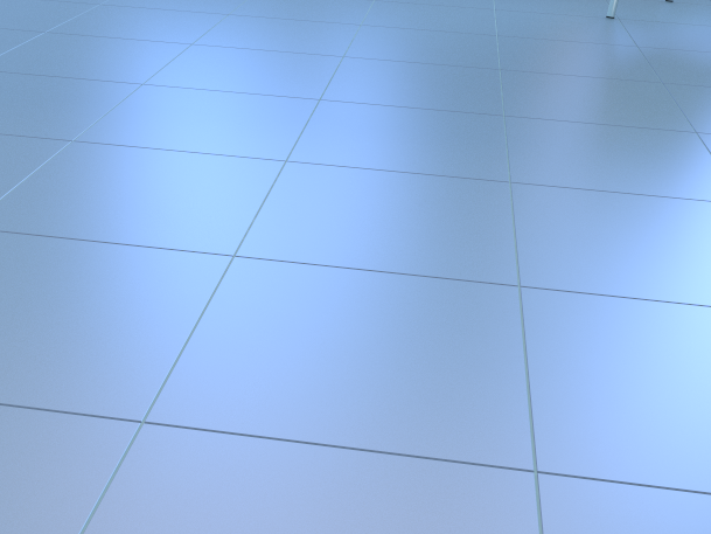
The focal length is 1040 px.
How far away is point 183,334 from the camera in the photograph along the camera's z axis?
109 centimetres

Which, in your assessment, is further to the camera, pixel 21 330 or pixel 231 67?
pixel 231 67

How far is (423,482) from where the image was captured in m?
0.88

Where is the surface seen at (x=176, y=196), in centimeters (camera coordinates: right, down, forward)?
(-25, -10, 146)

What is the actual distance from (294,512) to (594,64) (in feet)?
6.01

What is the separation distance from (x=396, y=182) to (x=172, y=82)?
26.7 inches

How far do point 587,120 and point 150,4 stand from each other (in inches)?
53.9

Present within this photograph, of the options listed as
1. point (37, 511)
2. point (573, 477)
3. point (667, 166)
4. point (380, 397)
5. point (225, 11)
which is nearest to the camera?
point (37, 511)

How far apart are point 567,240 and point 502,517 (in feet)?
2.08

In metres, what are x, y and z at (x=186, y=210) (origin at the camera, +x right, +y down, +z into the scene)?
(-0.23, -0.08, 1.42)

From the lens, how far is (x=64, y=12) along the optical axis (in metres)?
2.63

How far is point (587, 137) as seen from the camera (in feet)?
6.14

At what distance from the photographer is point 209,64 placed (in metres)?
2.20

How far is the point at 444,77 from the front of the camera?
222 cm

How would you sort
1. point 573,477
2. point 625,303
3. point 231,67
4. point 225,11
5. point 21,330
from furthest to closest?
point 225,11 → point 231,67 → point 625,303 → point 21,330 → point 573,477

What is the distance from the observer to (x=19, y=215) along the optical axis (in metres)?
1.36

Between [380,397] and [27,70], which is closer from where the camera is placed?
[380,397]

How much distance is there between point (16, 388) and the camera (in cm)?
97

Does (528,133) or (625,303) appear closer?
(625,303)

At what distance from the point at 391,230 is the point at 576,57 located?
127 centimetres

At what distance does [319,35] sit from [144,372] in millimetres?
1678

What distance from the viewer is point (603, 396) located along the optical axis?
1036 millimetres

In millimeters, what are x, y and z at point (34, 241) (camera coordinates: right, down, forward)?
(-405, -32, 1289)
